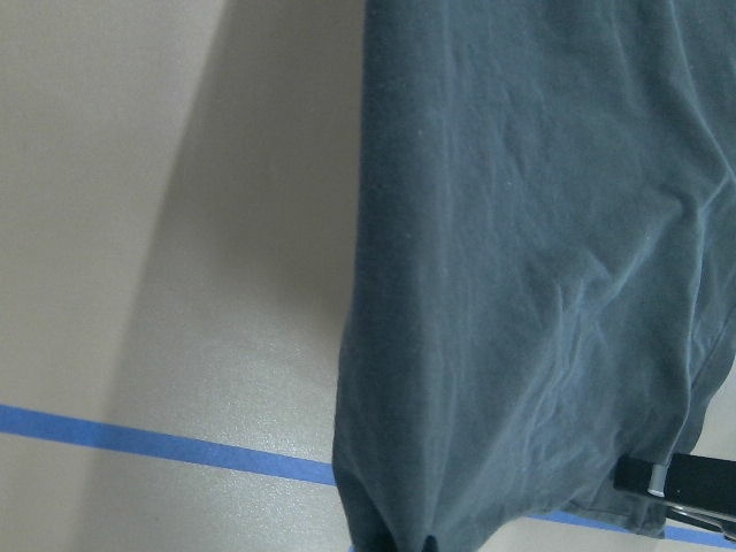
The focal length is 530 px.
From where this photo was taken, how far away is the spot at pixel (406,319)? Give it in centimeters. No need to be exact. approximately 16 centimeters
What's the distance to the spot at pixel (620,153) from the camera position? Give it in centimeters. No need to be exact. approximately 28 centimeters
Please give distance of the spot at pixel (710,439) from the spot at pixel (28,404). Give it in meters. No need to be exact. approximately 0.46 meters
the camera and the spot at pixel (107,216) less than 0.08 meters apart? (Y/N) N
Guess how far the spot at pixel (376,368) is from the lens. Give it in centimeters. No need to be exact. approximately 15 centimeters
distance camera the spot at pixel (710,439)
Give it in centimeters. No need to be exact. approximately 42 centimeters
